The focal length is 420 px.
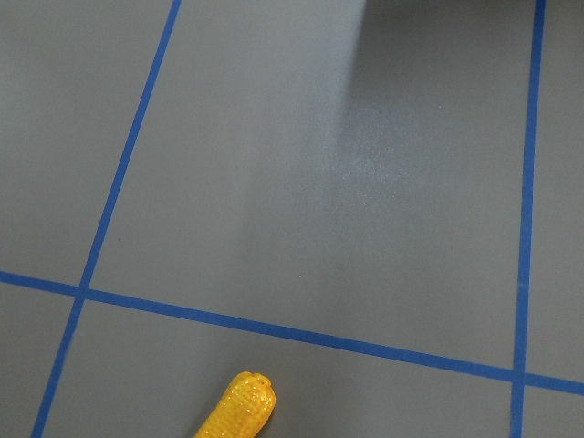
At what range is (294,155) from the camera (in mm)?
426

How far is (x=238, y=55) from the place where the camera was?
1.514ft

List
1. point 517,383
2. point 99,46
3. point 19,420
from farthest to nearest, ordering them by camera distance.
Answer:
point 99,46 > point 19,420 > point 517,383

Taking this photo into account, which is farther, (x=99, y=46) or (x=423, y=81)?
(x=99, y=46)

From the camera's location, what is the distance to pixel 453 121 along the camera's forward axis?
0.421m

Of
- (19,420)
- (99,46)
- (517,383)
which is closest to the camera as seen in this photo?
(517,383)

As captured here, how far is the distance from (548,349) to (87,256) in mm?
433

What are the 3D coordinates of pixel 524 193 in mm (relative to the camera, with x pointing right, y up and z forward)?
(219, 22, 397)

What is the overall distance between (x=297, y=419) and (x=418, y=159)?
0.869 ft

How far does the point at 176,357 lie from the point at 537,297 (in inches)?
12.91

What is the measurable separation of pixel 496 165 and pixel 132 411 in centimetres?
40.7

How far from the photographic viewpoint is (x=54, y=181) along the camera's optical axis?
1.441 feet

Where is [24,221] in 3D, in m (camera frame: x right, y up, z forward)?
(-0.275, -0.004, 0.430)

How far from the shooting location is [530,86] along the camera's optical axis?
0.424 meters

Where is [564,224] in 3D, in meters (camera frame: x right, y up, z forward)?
(0.251, -0.006, 0.387)

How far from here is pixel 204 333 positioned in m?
0.387

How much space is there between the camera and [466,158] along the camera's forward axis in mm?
410

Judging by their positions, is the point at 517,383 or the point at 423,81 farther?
the point at 423,81

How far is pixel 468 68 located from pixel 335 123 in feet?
0.491

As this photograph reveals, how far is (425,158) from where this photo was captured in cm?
41.4

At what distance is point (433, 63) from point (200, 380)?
1.274 ft

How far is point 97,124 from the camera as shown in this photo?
1.487 feet

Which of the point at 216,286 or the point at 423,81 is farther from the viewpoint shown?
the point at 423,81
